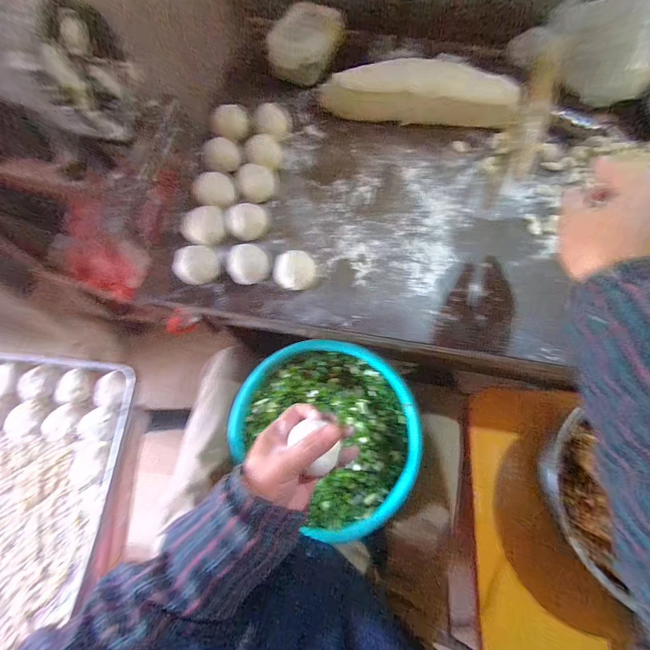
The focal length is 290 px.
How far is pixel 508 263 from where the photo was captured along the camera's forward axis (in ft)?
1.379

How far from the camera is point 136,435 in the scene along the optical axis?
67.1 cm

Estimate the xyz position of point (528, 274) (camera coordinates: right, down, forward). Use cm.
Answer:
(28.8, -7.1, 41.4)

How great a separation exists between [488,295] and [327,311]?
0.724ft

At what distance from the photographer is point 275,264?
0.370m

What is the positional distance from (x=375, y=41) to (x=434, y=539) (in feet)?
2.676

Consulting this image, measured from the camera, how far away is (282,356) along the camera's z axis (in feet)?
1.616

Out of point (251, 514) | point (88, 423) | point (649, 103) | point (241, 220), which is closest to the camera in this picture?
point (251, 514)

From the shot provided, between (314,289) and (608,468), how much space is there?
323 millimetres

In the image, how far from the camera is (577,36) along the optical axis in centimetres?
47.9

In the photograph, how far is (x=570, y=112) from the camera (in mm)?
476

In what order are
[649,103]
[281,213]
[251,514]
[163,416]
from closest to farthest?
[251,514], [281,213], [649,103], [163,416]

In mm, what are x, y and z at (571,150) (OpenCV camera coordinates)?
(397, -280, 471)

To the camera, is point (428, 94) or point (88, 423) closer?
point (428, 94)

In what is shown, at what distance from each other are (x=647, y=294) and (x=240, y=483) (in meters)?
0.344

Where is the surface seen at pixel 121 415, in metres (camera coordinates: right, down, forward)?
(-0.404, 0.180, 0.579)

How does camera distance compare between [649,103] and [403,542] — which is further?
[649,103]

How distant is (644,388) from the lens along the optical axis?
0.206m

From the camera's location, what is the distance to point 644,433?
204 mm

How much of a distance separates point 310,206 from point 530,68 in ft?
1.336

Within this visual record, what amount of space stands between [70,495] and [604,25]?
1.232 metres

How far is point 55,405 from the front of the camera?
0.605 metres

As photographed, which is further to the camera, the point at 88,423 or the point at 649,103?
the point at 88,423
